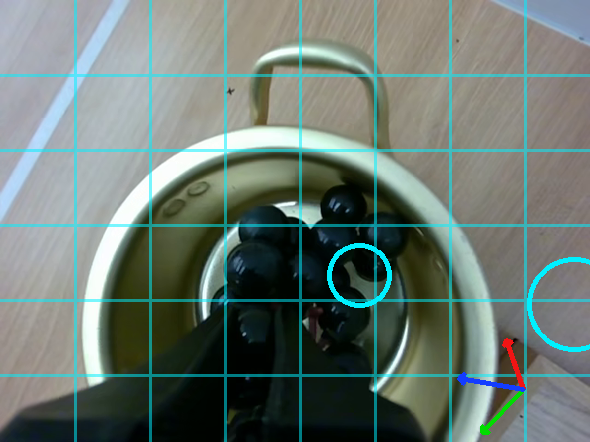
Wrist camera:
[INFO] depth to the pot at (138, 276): 7 inches
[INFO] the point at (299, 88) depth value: 8 inches
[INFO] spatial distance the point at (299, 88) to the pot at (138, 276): 5 inches
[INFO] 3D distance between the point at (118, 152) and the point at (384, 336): 8 inches
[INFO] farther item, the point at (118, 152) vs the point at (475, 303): the point at (118, 152)
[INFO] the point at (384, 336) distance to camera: 7 inches
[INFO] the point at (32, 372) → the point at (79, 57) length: 9 inches
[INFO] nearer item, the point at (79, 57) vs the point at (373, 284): the point at (373, 284)
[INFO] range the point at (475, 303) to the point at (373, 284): 3 inches
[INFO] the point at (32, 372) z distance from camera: 10 inches
